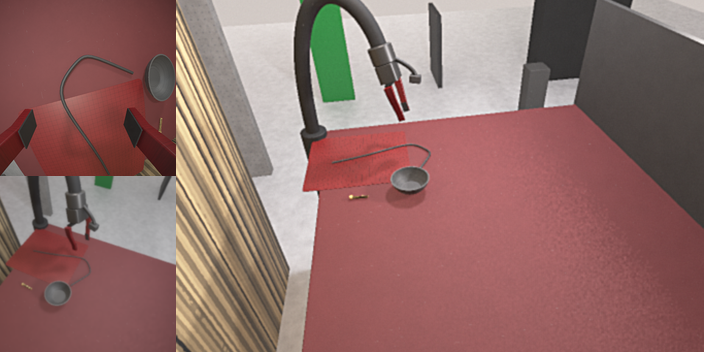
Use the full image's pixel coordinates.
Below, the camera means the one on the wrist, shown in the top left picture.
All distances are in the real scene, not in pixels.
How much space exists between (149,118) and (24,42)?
1.152ft

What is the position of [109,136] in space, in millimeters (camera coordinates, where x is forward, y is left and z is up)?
(250, -52, -111)

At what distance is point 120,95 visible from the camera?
0.812ft

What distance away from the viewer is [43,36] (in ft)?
0.65

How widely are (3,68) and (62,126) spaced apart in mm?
167

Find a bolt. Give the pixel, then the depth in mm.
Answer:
(160, 125), 286 mm

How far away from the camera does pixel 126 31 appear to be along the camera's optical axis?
0.24m

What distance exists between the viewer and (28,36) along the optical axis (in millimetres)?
190

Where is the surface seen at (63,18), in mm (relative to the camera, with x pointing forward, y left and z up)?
(205, 47, 143)

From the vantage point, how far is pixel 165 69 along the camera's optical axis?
259 millimetres

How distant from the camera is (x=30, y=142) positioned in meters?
0.20

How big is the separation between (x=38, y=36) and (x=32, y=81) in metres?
0.09

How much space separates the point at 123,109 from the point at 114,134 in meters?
0.06

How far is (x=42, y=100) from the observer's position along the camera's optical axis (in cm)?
20.8

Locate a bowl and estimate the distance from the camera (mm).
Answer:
(160, 77), 273 mm

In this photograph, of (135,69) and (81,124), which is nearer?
(81,124)

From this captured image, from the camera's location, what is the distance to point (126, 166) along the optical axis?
10.94 inches

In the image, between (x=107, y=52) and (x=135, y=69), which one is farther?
(x=135, y=69)
